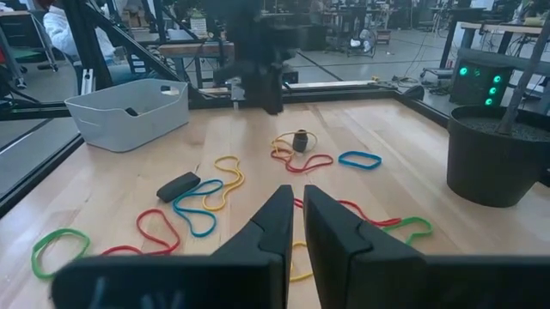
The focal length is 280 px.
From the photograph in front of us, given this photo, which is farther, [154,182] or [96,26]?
[96,26]

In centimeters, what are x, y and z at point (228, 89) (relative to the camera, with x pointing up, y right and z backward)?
(17.7, -12.8, -76.9)

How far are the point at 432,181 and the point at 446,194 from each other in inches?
1.28

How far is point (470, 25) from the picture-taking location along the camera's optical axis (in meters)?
3.348

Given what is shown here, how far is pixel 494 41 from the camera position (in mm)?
3364

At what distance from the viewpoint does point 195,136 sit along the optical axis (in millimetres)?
544

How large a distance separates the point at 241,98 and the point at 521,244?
57.2 centimetres

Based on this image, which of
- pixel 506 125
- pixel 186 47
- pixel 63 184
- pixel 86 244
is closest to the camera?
pixel 86 244

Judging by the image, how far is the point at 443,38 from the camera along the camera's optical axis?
13.192 ft

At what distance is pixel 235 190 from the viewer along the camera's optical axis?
382 millimetres

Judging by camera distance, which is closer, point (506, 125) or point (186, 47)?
point (506, 125)

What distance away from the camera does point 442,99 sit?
3450mm

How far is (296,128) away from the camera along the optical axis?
1.880ft

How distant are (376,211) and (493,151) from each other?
144 mm

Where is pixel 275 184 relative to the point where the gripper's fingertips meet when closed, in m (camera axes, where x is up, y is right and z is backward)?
(-0.024, -0.009, -0.287)

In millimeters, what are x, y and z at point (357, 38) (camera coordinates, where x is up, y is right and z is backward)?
(1656, 1190, -3972)

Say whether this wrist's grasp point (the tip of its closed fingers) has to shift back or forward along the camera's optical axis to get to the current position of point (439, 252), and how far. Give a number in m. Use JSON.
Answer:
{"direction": "forward", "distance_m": 0.173}

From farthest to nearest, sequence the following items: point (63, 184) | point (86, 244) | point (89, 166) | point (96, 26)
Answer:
point (96, 26) → point (89, 166) → point (63, 184) → point (86, 244)

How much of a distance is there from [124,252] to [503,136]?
16.61 inches

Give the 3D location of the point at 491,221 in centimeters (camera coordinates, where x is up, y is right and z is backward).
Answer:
(-7.9, 25.2, -32.0)

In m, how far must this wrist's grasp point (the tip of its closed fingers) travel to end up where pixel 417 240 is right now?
0.247

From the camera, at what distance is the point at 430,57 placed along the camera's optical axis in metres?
4.066

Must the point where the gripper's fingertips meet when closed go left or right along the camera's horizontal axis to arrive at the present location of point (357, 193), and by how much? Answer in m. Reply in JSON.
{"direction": "right", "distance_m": 0.100}

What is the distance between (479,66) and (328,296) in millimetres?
3737

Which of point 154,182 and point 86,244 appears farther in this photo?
point 154,182

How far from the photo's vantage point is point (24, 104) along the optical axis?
0.658 m

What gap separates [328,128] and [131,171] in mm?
370
